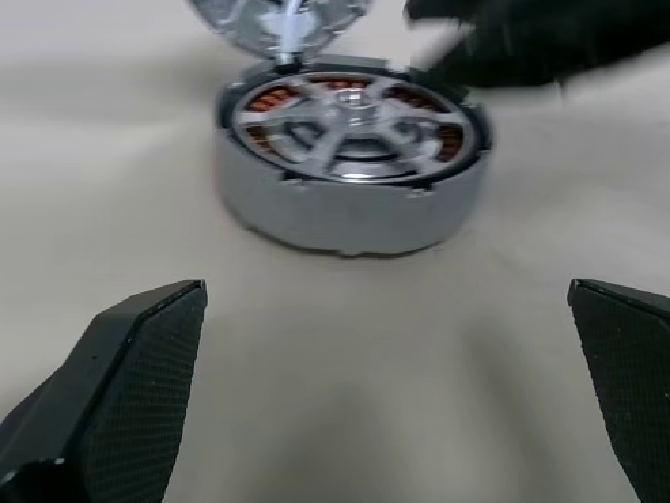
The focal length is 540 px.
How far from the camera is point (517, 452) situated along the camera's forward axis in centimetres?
12.0

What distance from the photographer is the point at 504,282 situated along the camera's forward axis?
167 mm

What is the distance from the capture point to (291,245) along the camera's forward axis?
17.3 cm

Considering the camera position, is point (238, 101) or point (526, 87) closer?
point (526, 87)

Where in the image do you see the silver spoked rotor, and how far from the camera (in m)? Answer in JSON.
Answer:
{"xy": [354, 131], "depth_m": 0.177}

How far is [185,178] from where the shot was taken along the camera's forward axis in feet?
0.641

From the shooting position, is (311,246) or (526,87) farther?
(311,246)

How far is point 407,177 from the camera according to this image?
6.32 inches

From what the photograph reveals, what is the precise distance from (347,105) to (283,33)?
1.63 inches

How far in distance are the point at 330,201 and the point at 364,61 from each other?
0.093 m

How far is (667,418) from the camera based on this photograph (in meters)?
0.072

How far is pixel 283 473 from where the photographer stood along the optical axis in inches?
4.46

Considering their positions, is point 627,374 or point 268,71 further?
point 268,71

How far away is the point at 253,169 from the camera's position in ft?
0.508

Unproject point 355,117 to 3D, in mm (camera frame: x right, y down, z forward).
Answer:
(7, -46, 185)

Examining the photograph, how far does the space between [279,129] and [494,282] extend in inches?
3.36

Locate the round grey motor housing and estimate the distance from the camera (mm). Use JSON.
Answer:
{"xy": [348, 176], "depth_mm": 163}

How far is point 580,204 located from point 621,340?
0.129m

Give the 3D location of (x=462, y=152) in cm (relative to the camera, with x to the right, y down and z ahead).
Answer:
(4.1, -3.1, 17.1)
